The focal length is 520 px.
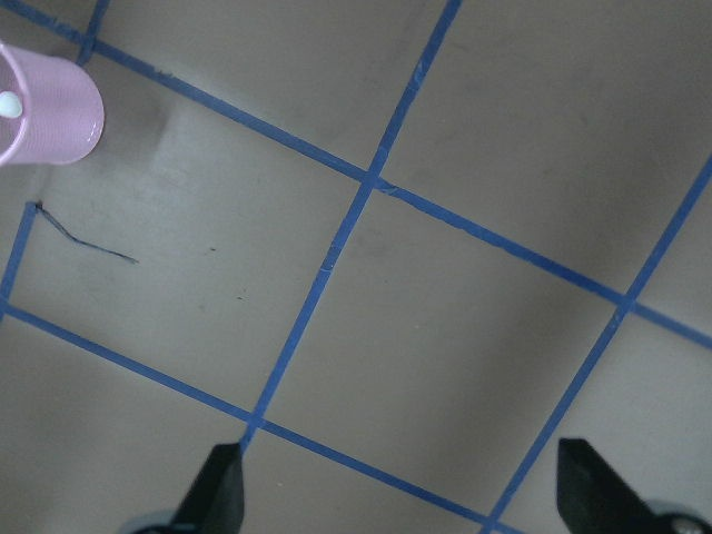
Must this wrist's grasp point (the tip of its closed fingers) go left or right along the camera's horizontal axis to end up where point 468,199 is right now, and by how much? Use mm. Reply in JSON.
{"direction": "right", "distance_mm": 78}

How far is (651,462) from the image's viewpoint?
46.3 centimetres

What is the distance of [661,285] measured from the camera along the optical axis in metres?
0.428

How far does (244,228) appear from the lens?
0.432 m

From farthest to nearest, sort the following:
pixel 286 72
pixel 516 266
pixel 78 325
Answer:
pixel 78 325 > pixel 516 266 > pixel 286 72

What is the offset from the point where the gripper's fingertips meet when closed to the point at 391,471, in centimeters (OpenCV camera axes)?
(1.8, 13.0, 31.6)

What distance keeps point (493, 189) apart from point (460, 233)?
0.143 ft

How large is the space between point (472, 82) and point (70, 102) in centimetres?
29.7

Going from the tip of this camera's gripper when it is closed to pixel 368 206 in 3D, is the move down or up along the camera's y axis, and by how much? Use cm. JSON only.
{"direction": "up", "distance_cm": 10.7}

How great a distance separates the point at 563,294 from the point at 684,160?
0.456 feet

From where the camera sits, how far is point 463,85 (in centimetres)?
40.0

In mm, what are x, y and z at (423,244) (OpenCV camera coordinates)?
(54, -19, 429)

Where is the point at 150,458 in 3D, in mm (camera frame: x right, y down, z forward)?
(-194, 180, 484)

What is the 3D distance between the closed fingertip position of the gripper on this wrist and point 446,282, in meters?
0.286

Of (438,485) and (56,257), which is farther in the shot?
(438,485)

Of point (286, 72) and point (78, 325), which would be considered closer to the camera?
point (286, 72)

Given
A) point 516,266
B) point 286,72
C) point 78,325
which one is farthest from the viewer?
point 78,325

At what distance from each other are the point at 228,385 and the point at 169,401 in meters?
0.057

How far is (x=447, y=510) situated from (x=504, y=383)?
0.136 m

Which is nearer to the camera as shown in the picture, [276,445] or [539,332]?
[539,332]

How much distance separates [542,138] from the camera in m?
0.406

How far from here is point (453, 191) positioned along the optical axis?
1.373 feet

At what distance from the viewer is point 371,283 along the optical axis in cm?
43.8

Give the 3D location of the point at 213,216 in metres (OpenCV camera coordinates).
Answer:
(-0.121, -0.042, 0.431)

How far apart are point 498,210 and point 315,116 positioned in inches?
6.53

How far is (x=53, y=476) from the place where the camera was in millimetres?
493

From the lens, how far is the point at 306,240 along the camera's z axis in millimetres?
432
